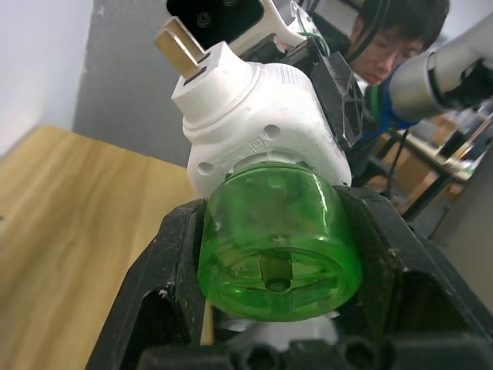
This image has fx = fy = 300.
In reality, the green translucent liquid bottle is 1.5 in wide.
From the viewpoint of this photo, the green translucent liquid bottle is 3.0 in away.
